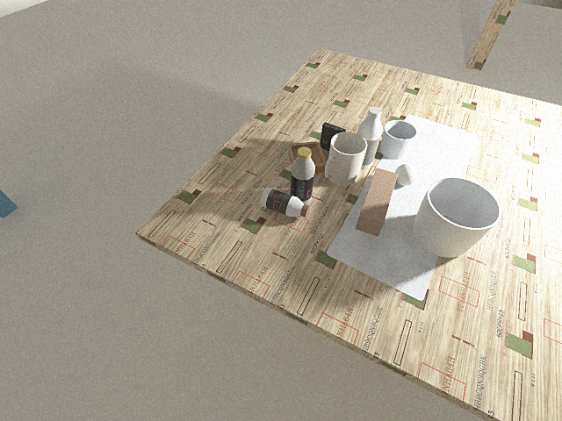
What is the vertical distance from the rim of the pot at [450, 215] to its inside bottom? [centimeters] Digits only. 11.4
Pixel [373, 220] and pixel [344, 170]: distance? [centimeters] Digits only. 15.8
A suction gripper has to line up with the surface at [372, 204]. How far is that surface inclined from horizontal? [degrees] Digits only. 0
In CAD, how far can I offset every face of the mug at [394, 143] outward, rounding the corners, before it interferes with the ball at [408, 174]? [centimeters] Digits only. 5.8
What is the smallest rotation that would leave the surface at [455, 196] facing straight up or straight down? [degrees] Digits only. 87
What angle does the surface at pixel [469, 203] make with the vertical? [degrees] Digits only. 3
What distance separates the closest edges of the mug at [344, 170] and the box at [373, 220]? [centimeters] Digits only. 3.6
